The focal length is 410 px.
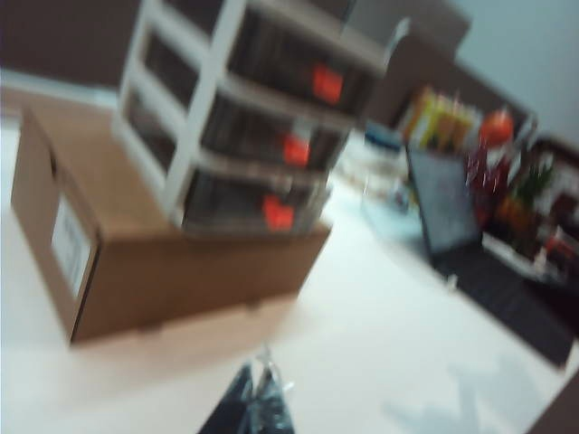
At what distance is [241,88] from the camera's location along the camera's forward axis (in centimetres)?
26.3

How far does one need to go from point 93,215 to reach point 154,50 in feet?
0.47

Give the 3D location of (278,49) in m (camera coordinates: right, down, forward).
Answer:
(-0.012, -0.108, 0.264)

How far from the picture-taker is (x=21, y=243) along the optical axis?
1.119ft

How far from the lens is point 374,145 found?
1032mm

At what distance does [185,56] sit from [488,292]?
23.95 inches

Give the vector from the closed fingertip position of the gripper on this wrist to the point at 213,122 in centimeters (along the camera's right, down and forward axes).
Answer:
(-4.5, -10.0, 17.1)

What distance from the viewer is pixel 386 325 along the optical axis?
474mm

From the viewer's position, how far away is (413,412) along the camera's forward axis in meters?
0.37

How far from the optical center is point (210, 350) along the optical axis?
33.3 centimetres

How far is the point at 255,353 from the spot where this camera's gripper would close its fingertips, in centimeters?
26.8

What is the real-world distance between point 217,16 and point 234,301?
242 mm

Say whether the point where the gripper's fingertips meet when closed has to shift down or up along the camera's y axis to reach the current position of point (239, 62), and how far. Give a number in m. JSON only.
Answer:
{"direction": "up", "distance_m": 0.134}

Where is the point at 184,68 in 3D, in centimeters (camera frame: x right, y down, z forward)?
(-8.0, -10.6, 29.2)

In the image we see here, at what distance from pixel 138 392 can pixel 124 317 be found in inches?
2.20

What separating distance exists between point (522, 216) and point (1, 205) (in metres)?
1.05

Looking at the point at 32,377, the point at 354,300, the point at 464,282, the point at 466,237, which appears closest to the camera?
the point at 32,377

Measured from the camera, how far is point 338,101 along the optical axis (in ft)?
1.06

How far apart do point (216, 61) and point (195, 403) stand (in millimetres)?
229

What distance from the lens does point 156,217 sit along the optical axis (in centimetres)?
28.9

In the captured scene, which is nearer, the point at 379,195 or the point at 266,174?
the point at 266,174

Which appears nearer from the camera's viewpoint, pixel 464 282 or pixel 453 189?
pixel 464 282

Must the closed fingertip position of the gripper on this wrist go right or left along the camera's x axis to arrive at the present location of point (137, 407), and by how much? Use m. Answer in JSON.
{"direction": "left", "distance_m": 0.094}

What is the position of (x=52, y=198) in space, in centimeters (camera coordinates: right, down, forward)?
(-17.9, -1.4, 30.2)

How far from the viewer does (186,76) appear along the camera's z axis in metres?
0.29

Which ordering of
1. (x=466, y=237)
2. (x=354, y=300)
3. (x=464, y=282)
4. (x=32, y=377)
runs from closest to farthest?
(x=32, y=377)
(x=354, y=300)
(x=464, y=282)
(x=466, y=237)
